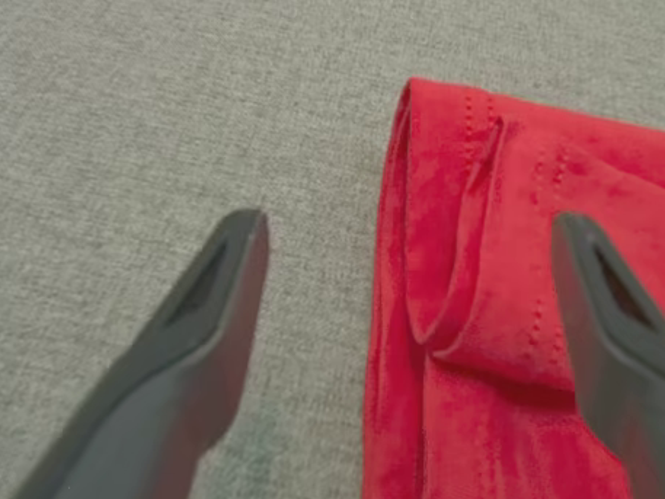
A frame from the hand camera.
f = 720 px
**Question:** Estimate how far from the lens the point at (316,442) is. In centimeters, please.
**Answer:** 13.5 centimeters

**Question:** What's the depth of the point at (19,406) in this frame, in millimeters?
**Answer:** 134 millimeters

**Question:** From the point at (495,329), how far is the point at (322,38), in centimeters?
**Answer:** 11.2 centimeters

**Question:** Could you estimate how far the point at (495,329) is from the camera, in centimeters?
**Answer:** 12.7 centimeters

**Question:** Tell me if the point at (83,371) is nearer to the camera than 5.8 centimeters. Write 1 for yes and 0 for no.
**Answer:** 0

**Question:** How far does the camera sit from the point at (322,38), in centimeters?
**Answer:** 20.3 centimeters

